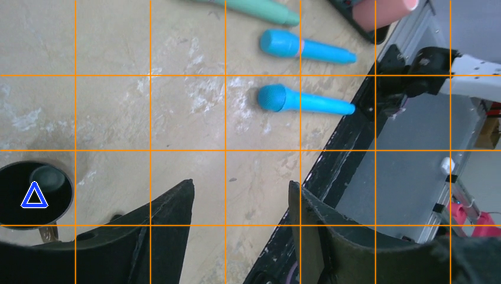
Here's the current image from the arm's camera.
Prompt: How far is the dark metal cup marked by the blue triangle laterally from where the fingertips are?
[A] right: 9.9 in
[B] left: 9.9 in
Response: B

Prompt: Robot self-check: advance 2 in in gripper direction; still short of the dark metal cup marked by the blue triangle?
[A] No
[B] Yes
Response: B

